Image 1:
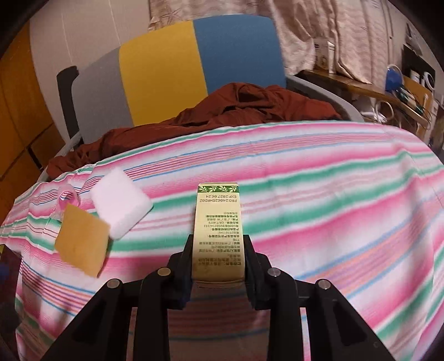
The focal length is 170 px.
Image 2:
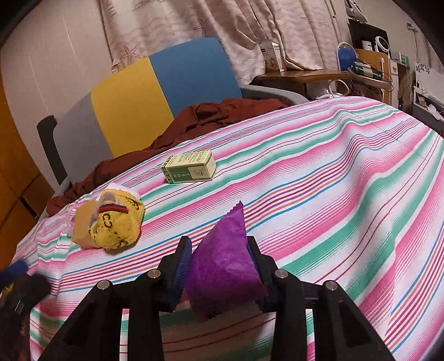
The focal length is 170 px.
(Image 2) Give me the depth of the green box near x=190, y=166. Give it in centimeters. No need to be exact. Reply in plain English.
From the lens, the green box near x=190, y=166 is about 22 cm away.

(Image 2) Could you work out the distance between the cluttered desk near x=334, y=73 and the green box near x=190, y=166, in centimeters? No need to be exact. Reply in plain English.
Measured in 3D, the distance from the cluttered desk near x=334, y=73 to the green box near x=190, y=166 is 99 cm.

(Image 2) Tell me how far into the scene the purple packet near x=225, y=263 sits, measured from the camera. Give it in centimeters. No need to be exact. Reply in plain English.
Relative to the camera, the purple packet near x=225, y=263 sits at a depth of 8 cm.

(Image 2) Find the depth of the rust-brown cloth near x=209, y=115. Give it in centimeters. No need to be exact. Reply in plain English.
From the lens, the rust-brown cloth near x=209, y=115 is about 52 cm away.

